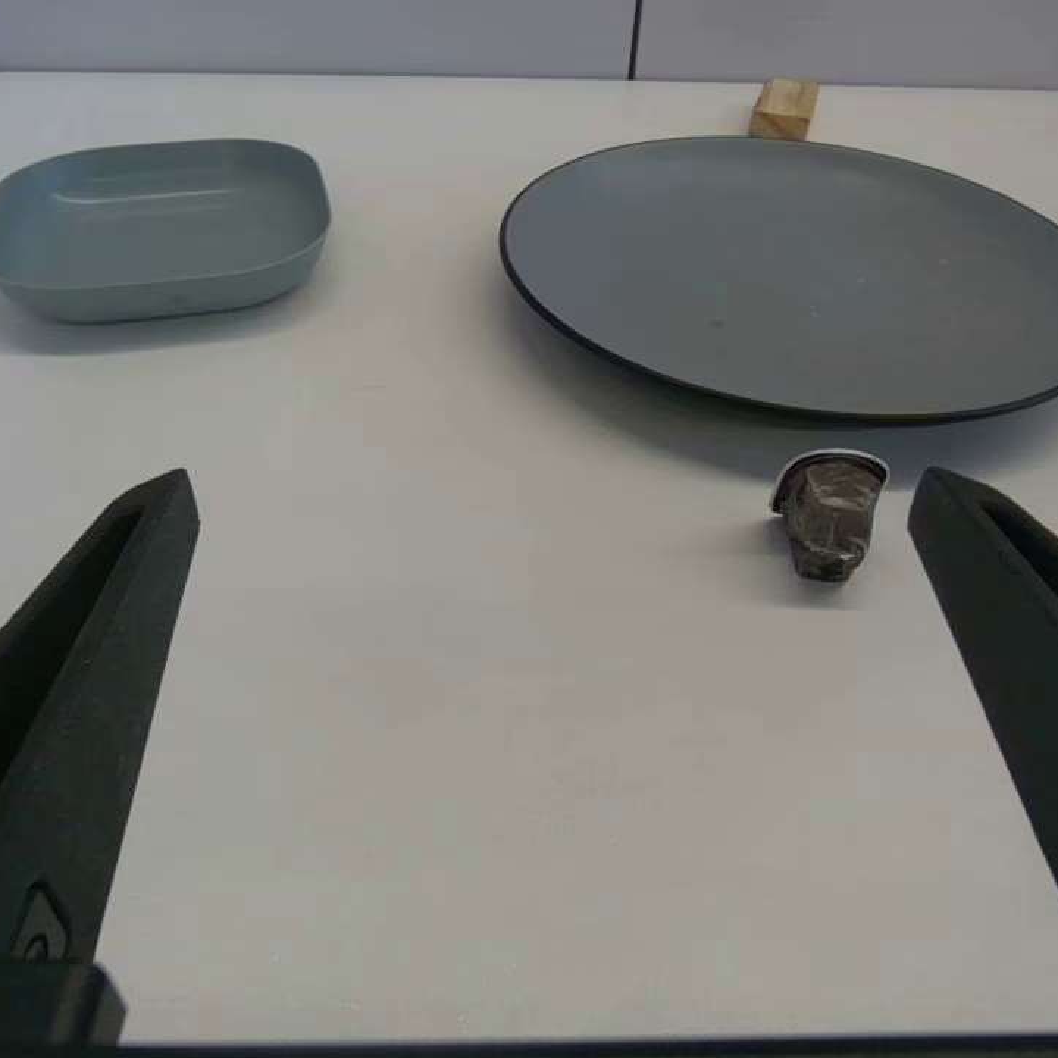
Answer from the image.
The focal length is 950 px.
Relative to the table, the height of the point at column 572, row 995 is 0 inches.
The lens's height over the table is 7 inches.
